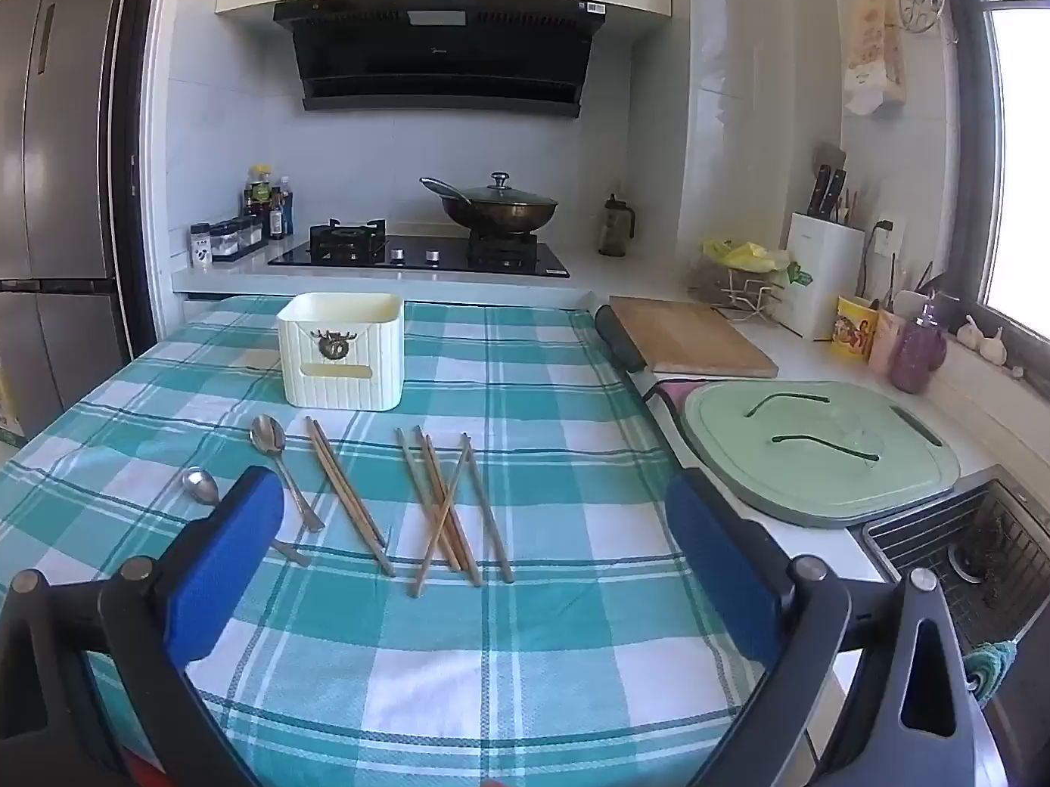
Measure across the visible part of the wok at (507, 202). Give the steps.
Actual size ≈ 30.4 cm
Edge pixels: (442, 202), (557, 202)
Apparent size = 557 − 442 = 115 px
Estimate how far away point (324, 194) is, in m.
1.503
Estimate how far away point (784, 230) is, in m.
0.852
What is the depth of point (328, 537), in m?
0.386
